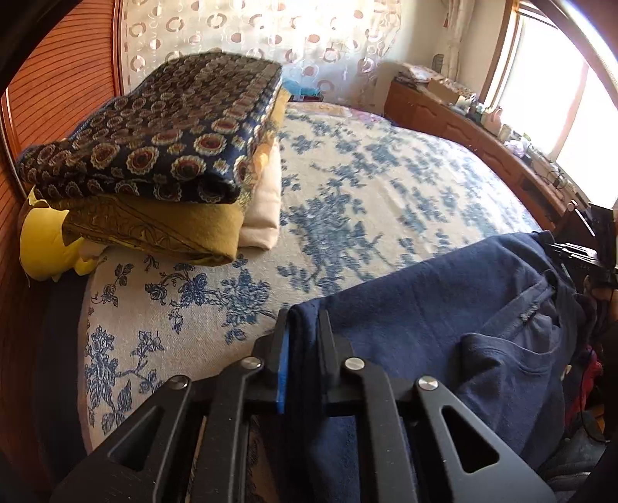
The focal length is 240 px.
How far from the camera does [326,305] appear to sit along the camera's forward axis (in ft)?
0.437

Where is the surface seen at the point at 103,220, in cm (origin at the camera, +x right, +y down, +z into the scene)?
(-12.2, -2.4, 10.6)

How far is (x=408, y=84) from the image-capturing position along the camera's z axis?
1.531m

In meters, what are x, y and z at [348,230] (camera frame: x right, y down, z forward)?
(0.036, -0.023, 0.188)

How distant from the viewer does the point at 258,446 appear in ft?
0.295

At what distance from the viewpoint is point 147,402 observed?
5.2 cm

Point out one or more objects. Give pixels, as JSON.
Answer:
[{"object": "sunlit window", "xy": [556, 89]}, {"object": "ribbed wooden headboard", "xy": [58, 85]}]

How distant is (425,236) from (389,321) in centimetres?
10.9

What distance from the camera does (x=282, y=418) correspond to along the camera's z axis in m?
0.094

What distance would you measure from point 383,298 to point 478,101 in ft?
7.039

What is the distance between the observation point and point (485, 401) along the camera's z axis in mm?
90

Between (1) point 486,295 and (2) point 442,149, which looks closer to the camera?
(1) point 486,295

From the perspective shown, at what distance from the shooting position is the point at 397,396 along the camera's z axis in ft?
0.202

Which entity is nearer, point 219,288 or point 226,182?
point 226,182

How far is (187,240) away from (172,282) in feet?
0.122

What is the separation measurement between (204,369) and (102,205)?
11.3 cm

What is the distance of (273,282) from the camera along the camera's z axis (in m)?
0.149

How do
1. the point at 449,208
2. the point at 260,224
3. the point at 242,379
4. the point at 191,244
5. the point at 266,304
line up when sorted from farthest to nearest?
the point at 449,208 → the point at 260,224 → the point at 266,304 → the point at 191,244 → the point at 242,379
